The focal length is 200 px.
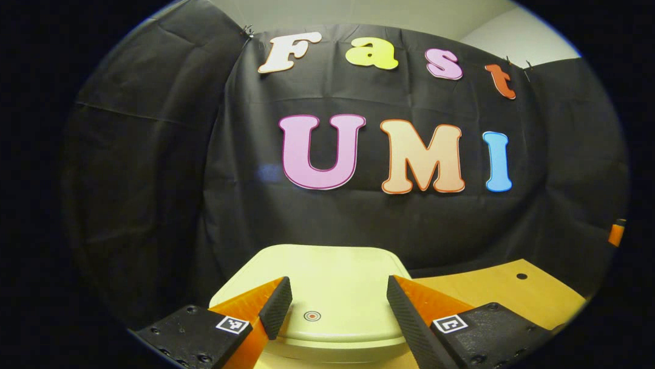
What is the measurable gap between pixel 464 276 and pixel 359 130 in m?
0.695

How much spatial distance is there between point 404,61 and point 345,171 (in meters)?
0.614

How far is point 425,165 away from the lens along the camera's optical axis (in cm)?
59.6

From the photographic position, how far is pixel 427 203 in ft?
1.974

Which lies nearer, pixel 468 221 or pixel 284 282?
pixel 284 282

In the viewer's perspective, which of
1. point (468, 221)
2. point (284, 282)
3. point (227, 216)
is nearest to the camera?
point (284, 282)

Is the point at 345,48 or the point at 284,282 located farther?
the point at 345,48

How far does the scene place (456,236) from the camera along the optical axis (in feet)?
1.966

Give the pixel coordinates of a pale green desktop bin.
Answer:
(322, 297)

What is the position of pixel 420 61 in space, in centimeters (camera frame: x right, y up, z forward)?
(39.3, 62.1, 60.3)

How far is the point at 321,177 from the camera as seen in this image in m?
0.629

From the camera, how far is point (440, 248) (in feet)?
2.017

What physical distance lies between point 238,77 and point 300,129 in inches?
18.01

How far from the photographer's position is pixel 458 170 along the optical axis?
582mm

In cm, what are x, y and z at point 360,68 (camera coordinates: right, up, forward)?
(12.1, 52.2, 62.8)

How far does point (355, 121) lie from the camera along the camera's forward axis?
61.3 centimetres

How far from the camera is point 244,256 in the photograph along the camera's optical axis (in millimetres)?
718

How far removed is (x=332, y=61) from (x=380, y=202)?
657 mm
